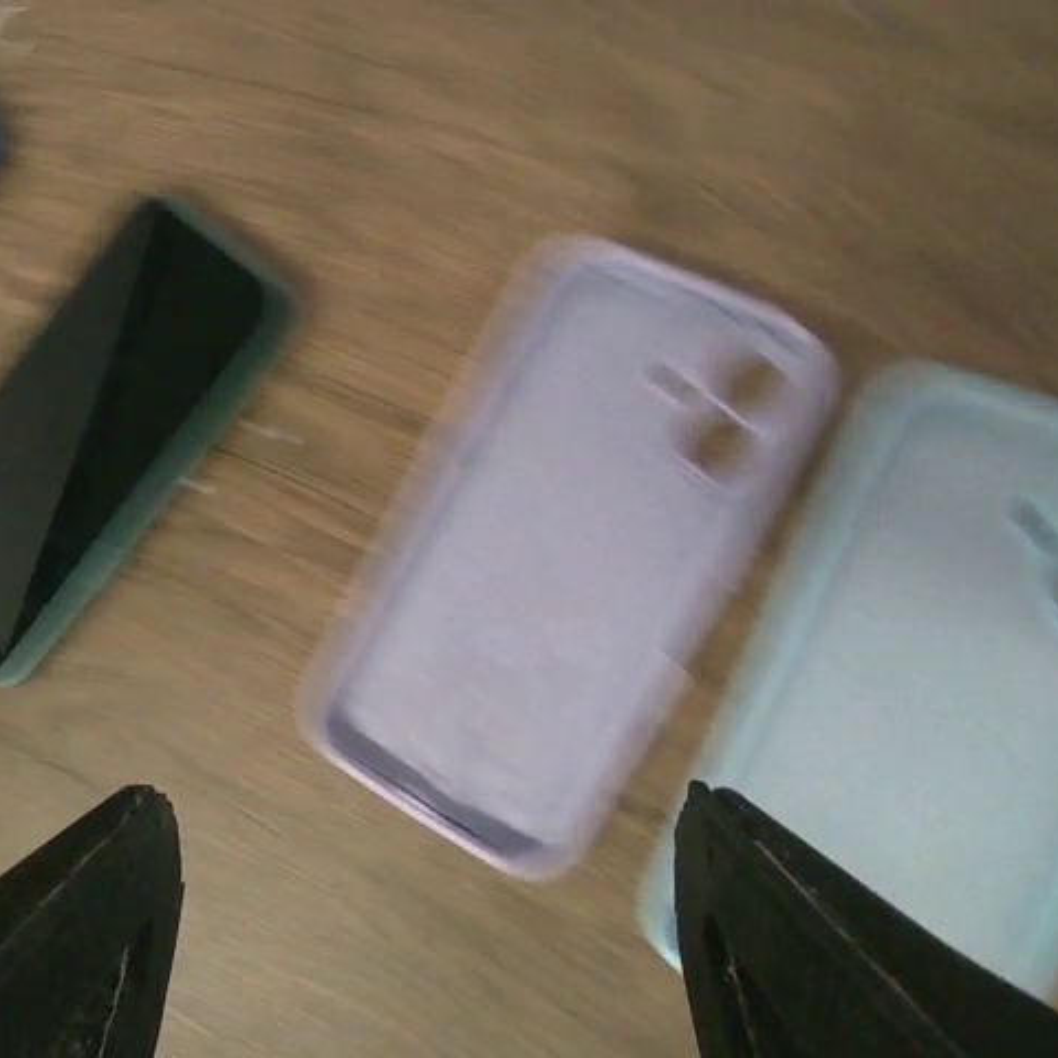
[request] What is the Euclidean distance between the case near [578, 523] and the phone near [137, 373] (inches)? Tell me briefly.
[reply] distance from the case near [578, 523] to the phone near [137, 373] is roughly 5.3 in
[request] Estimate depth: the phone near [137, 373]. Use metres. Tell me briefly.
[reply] Looking through the camera, the phone near [137, 373] is about 0.253 m away.
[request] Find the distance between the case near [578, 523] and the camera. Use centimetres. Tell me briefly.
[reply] From where the picture was taken, the case near [578, 523] is about 22.1 cm away.
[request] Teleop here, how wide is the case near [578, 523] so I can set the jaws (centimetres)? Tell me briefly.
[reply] For the case near [578, 523], the width is 8.4 cm.
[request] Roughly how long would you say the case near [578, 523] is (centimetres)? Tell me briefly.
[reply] The real-world length of the case near [578, 523] comes to approximately 15.6 cm.
